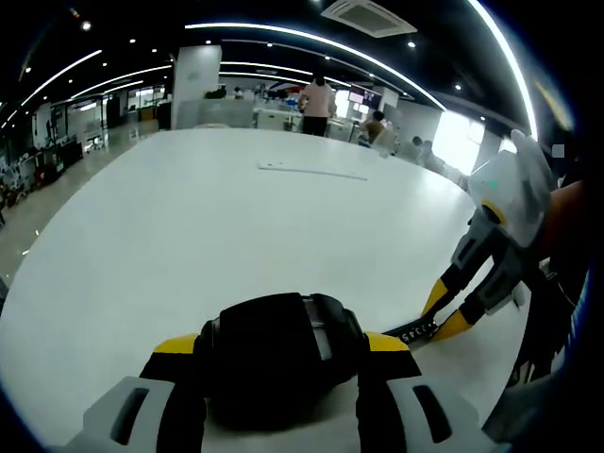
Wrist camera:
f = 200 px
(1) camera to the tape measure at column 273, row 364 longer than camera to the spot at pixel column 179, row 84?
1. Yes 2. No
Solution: 2
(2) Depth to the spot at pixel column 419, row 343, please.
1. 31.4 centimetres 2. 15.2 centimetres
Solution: 2
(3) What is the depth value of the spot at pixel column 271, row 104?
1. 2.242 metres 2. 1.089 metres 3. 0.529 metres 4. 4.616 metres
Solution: 4
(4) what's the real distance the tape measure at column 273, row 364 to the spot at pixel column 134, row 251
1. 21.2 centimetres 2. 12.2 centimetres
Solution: 1
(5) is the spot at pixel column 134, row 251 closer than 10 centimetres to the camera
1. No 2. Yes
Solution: 1
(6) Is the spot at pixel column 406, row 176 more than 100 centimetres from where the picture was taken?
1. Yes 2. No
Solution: 2
